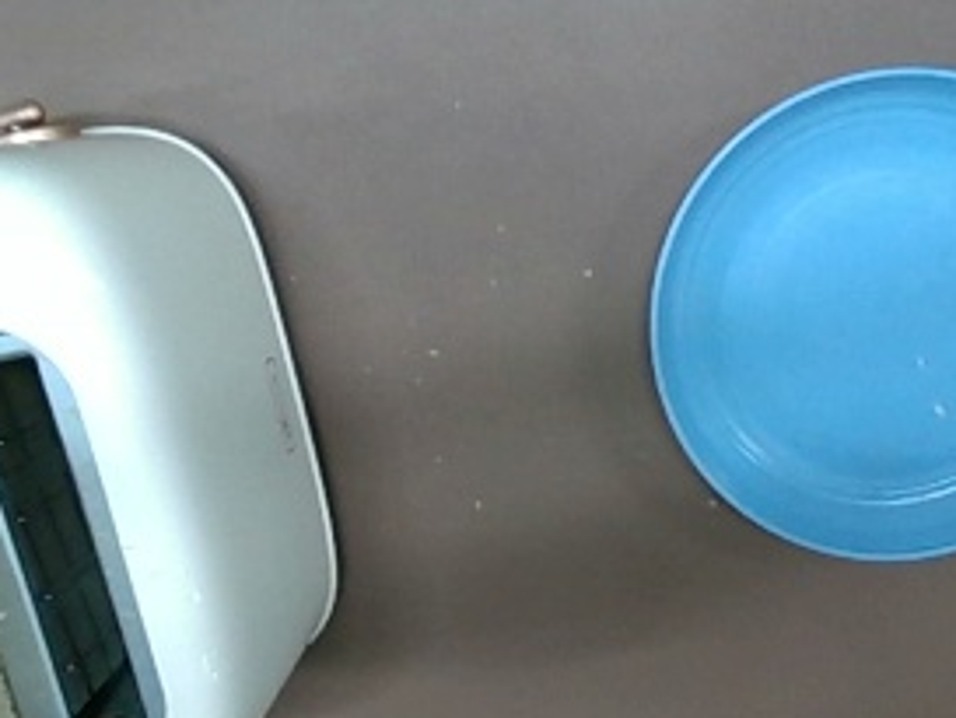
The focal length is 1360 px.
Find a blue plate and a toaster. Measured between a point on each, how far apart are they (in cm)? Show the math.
Blue plate: at (898, 288), depth ≈ 55.1 cm
Toaster: at (50, 288), depth ≈ 40.1 cm
Difference across the image ≈ 28.3 cm
Depth difference = 55.1 - 40.1 = 15.0 cm
Straight-line distance = √(difference across the image² + depth difference²) = √(28.3² + 15.0²) = 32.0 cm
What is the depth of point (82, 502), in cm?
45.4
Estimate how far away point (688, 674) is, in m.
0.60
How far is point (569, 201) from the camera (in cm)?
55.0
